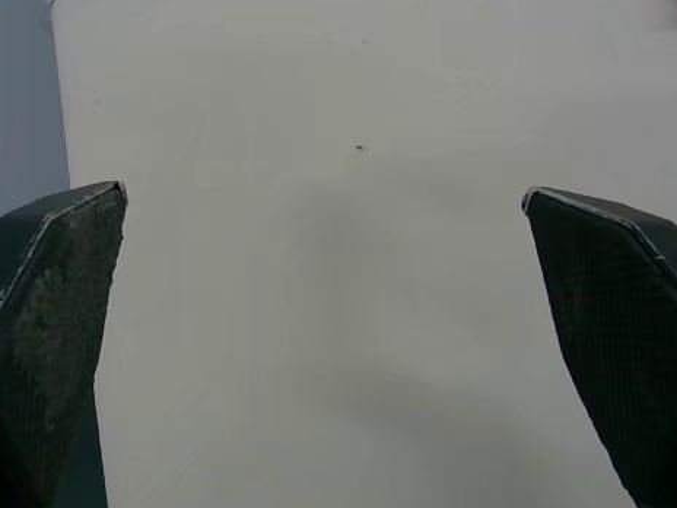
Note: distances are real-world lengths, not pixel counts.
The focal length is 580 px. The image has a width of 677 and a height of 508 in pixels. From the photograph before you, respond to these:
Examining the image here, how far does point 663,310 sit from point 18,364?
0.07 meters

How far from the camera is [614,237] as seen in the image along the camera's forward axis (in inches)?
2.99

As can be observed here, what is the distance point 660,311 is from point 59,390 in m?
0.07

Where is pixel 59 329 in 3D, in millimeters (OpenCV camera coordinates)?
(-34, 9, 69)

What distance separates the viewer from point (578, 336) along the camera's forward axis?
8.5cm

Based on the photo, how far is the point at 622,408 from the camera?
75 mm

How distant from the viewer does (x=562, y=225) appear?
0.09 metres

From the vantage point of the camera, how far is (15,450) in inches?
2.36

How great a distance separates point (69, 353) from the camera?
72 mm

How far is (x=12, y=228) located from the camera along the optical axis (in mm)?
69

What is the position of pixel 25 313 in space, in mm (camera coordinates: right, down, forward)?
(-34, 6, 61)

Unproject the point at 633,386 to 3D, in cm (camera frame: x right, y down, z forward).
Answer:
(3.7, 1.6, 7.2)

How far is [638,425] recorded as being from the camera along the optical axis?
7.2cm

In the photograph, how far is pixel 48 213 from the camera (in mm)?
71
